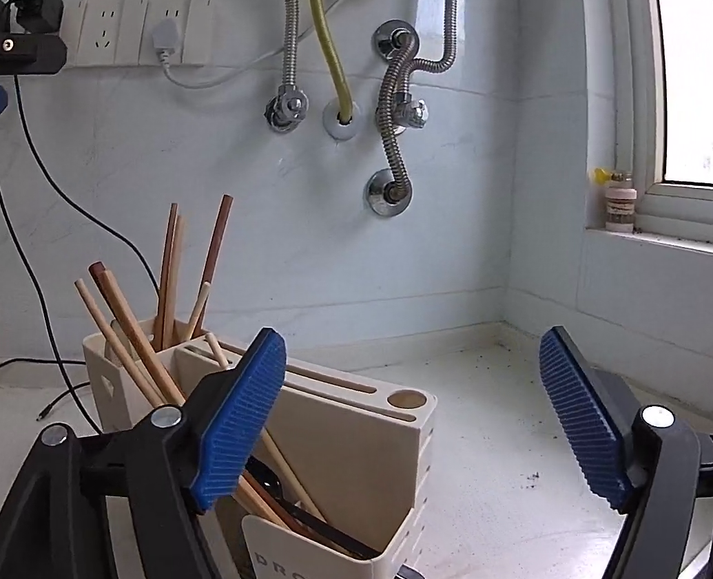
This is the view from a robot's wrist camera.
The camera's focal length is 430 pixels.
Distance of the spot at [151, 400] from camera < 40cm?

yes

Where along the depth axis is the spot at [275, 419], counting from the camera?

21.2cm

Farther one, the spot at [456, 199] or the spot at [348, 543]?

the spot at [456, 199]

Can you tell how far the spot at [232, 105] is from the camera?

46.0cm

